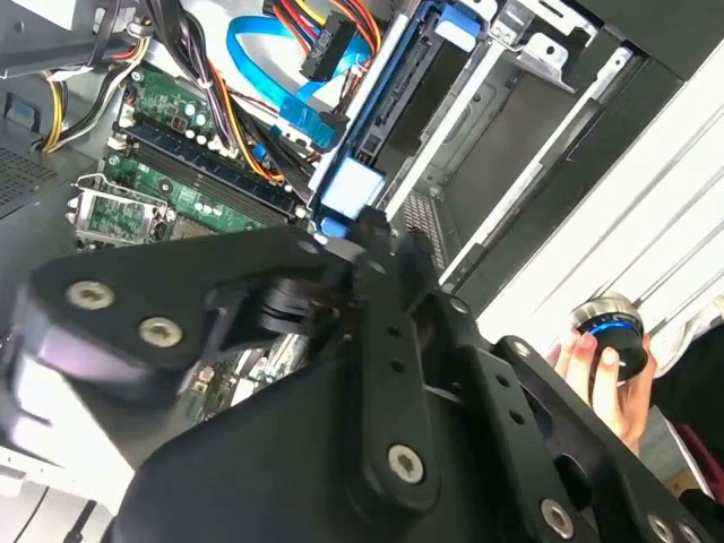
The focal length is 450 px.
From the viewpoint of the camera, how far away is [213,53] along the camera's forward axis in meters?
0.331

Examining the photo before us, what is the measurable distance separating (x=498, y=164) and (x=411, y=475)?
251mm

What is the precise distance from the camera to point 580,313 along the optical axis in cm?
42.6

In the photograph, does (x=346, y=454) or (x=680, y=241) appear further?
(x=680, y=241)

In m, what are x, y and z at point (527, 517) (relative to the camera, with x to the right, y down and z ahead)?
(0.024, 0.035, 0.063)

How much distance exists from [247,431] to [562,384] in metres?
0.079

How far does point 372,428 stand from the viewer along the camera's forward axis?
65mm

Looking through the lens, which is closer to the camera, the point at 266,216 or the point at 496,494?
the point at 496,494

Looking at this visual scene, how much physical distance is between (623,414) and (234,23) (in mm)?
454

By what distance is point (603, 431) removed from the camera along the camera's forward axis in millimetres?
96

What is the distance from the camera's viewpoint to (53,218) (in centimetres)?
33.8

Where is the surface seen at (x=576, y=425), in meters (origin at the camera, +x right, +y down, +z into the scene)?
(0.047, 0.034, 0.098)

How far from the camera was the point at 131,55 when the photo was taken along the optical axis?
0.981ft

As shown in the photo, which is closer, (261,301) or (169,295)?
(169,295)

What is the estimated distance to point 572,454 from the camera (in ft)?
0.319

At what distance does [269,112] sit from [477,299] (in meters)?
0.181

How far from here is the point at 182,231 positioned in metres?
0.385
